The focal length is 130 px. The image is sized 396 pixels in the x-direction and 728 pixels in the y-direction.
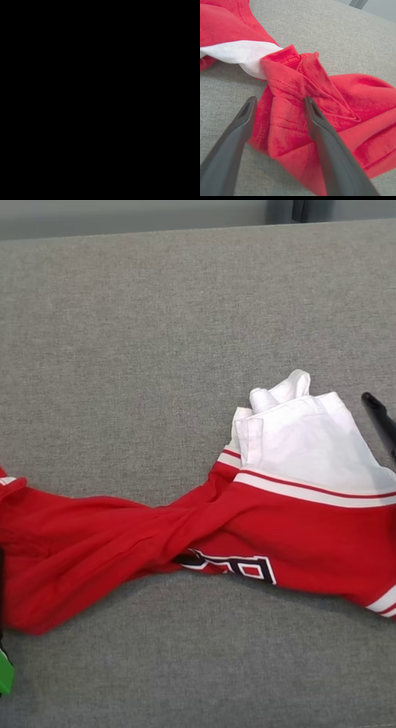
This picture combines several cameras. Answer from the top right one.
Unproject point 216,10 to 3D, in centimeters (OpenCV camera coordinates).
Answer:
(-6.8, -7.4, 9.7)

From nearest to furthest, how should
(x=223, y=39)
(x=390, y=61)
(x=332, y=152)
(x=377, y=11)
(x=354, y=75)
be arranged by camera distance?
(x=332, y=152), (x=223, y=39), (x=354, y=75), (x=390, y=61), (x=377, y=11)

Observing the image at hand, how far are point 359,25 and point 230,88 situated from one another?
0.905ft

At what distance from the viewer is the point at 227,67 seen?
5.29 inches

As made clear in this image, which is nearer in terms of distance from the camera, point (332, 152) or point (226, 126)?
point (332, 152)

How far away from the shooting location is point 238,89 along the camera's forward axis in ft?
0.427

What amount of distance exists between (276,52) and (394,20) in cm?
83.8

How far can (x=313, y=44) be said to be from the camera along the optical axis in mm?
198

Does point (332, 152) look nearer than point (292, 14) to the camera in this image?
Yes

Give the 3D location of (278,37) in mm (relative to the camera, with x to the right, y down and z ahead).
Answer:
(-27, -85, 181)

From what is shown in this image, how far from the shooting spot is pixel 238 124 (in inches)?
2.90

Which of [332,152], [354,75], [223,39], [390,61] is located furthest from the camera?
[390,61]

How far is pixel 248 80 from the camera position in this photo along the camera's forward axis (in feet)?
0.451

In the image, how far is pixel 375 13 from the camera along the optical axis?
67.1 cm

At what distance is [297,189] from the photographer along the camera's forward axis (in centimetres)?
12.0

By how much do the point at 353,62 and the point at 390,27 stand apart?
223 mm

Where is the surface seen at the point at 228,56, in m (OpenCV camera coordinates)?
(-0.057, -0.035, 0.100)

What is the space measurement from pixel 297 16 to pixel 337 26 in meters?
0.076

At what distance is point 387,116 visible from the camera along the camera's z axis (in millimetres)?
118

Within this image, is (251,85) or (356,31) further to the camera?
(356,31)

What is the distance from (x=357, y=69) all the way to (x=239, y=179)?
0.201 meters

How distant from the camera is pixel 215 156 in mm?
57

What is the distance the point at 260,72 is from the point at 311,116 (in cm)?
6.6
